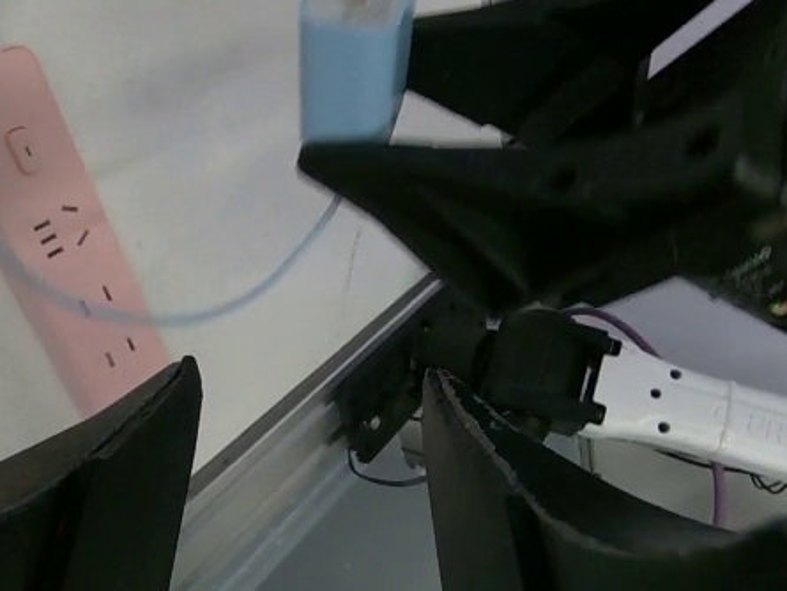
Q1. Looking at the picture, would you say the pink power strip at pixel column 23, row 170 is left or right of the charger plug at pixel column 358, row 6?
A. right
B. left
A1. B.

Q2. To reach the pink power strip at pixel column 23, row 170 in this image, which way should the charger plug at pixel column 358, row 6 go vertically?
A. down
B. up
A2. A.

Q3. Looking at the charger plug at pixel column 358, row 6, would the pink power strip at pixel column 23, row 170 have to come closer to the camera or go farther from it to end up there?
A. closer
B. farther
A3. A.

